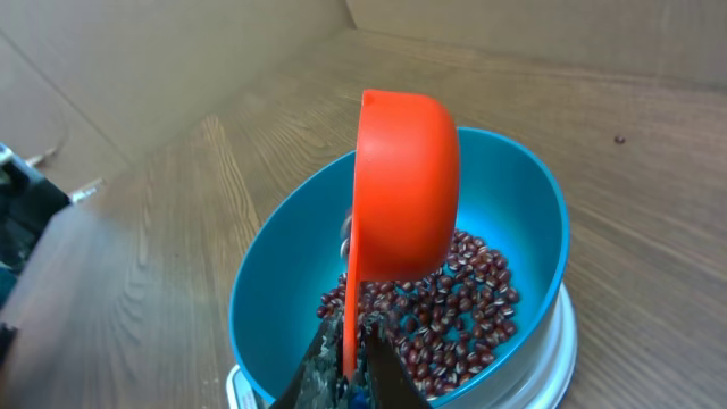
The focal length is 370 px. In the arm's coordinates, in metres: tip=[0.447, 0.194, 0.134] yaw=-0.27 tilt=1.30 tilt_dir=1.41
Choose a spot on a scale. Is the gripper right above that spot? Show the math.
Scale: at (539, 390)
Spot straight below the gripper: (359, 338)
Error right in the image ≈ 0.044 m
Error up in the image ≈ 0.024 m, ignoring height (the point only appears below the landing spot because of the viewpoint)
Image right, in the arm's axes = (cos(yaw), sin(yaw)) = (cos(-0.27), sin(-0.27)) = (0.964, -0.267)
Image up, in the arm's axes = (-sin(yaw), cos(yaw)) = (0.267, 0.964)
Move = error right × image right + error up × image up = 0.044 × (0.964, -0.267) + 0.024 × (0.267, 0.964) = (0.049, 0.011) m
Target = tip + move = (0.447, 0.194) + (0.049, 0.011) = (0.496, 0.205) m
Length of the move = √(0.049² + 0.011²) = 0.050 m
Lined up (within 0.02 m)? 0.050 ≥ 0.02, so no
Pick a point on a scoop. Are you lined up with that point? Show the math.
Scoop: at (407, 145)
Spot straight below the gripper: (359, 338)
Error right in the image ≈ 0.024 m
Error up in the image ≈ 0.036 m
Image right, in the arm's axes = (cos(yaw), sin(yaw)) = (cos(-0.27), sin(-0.27)) = (0.964, -0.267)
Image up, in the arm's axes = (-sin(yaw), cos(yaw)) = (0.267, 0.964)
Move = error right × image right + error up × image up = 0.024 × (0.964, -0.267) + 0.036 × (0.267, 0.964) = (0.033, 0.028) m
Target = tip + move = (0.447, 0.194) + (0.033, 0.028) = (0.480, 0.222) m
Length of the move = √(0.033² + 0.028²) = 0.043 m
Lined up (within 0.02 m)? 0.043 ≥ 0.02, so no
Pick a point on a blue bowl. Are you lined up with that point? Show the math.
Blue bowl: at (511, 211)
Spot straight below the gripper: (359, 338)
Error right in the image ≈ 0.058 m
Error up in the image ≈ 0.101 m
Image right, in the arm's axes = (cos(yaw), sin(yaw)) = (cos(-0.27), sin(-0.27)) = (0.964, -0.267)
Image up, in the arm's axes = (-sin(yaw), cos(yaw)) = (0.267, 0.964)
Move = error right × image right + error up × image up = 0.058 × (0.964, -0.267) + 0.101 × (0.267, 0.964) = (0.083, 0.082) m
Target = tip + move = (0.447, 0.194) + (0.083, 0.082) = (0.530, 0.276) m
Length of the move = √(0.083² + 0.082²) = 0.117 m
Lined up (within 0.02 m)? 0.117 ≥ 0.02, so no
